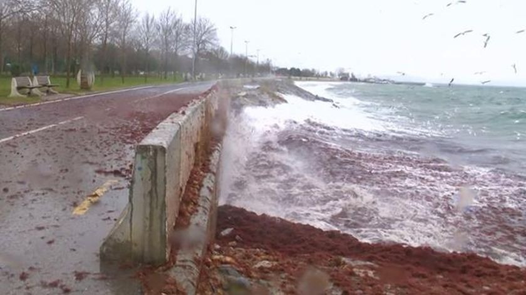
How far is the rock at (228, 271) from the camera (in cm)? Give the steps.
Edges: (218, 271), (241, 274)
True size ≈ 19.9 cm
Size in pixels = sqrt((241 - 218)^2 + (274 - 271)^2) = 23 px
Focal length ≈ 510 px
Depth = focal length * true size / size in pixels = 510 * 19.9 / 23 = 441.3 cm
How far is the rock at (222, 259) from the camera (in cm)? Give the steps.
Edges: (212, 257), (235, 261)
True size ≈ 22.4 cm
Size in pixels = sqrt((235 - 212)^2 + (261 - 257)^2) = 23 px
Depth = focal length * true size / size in pixels = 510 * 22.4 / 23 = 496.7 cm
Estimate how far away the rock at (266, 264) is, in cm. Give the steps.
Edges: (254, 264), (275, 264)
True size ≈ 20.2 cm
Size in pixels = 275 - 254 = 21 px
Depth = focal length * true size / size in pixels = 510 * 20.2 / 21 = 490.6 cm
